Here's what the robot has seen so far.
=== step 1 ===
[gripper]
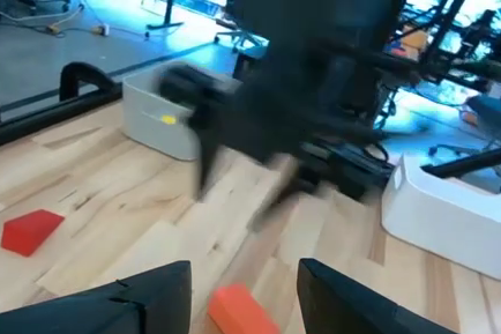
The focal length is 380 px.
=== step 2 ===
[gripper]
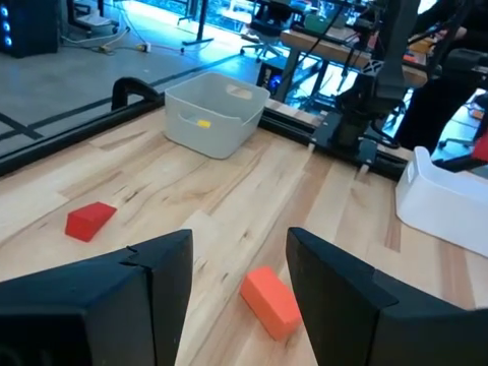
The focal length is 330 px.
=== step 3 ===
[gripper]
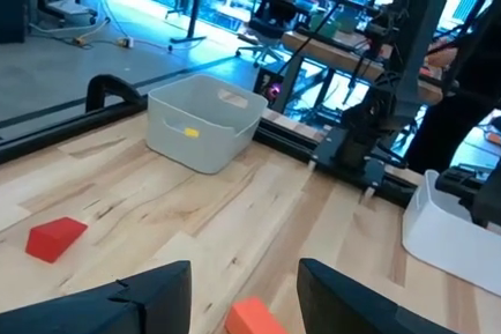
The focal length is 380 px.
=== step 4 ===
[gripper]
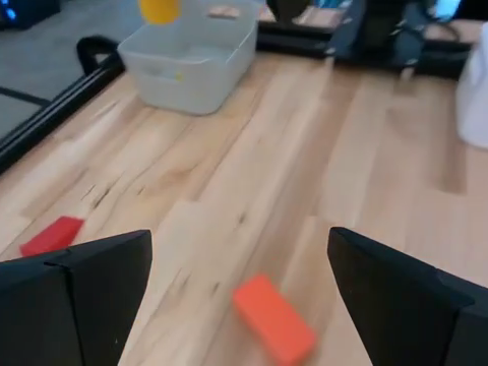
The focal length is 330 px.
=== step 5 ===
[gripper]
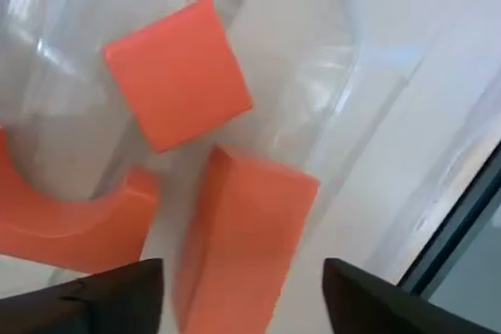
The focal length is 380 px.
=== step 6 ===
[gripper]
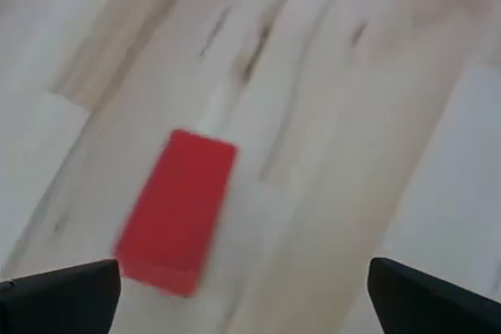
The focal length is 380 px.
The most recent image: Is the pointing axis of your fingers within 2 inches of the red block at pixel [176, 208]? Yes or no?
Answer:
yes
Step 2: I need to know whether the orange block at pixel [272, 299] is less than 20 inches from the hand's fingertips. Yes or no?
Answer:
yes
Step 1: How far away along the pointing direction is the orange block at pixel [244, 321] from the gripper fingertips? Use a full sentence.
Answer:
Along the tool axis, the orange block at pixel [244, 321] sits beyond the tool tip by 6.5 inches.
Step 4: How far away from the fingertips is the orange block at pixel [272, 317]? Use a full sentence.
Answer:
Measured from the fingertips, the orange block at pixel [272, 317] is 5.9 inches away.
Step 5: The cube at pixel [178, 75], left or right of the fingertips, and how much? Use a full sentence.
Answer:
To line the gripper up with the cube at pixel [178, 75], it needs to move 0.7 inches left.
